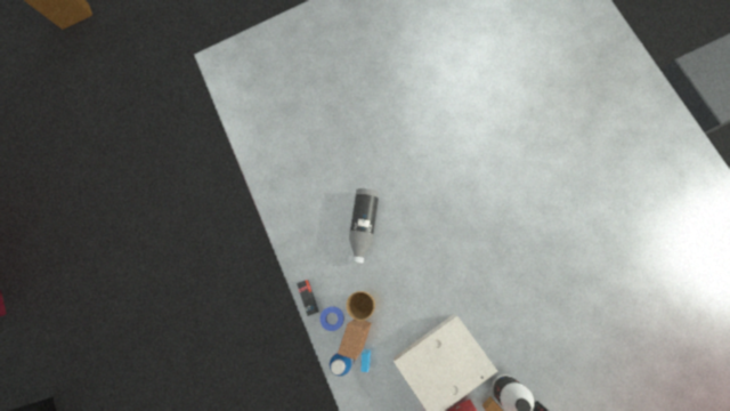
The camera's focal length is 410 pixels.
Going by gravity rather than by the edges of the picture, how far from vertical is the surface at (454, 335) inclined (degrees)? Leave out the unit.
90
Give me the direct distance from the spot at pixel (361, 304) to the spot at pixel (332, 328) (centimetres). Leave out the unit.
9.6
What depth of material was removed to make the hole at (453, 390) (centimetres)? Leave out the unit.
0.3
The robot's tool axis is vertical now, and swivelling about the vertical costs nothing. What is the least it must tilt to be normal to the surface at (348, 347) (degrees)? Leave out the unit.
0
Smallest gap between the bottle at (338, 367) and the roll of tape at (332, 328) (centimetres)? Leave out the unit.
4.8
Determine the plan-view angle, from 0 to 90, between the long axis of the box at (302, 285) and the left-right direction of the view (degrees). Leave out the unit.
69
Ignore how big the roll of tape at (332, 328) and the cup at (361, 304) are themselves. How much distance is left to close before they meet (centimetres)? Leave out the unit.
3.2
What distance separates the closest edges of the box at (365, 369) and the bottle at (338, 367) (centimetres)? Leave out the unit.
2.1
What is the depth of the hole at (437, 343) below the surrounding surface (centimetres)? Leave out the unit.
0.5
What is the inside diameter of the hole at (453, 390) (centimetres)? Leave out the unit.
2.2
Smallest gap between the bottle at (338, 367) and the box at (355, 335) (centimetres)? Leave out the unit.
1.3
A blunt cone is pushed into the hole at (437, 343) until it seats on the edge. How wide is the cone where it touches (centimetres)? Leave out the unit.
2.1
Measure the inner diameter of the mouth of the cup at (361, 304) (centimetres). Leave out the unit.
6.5
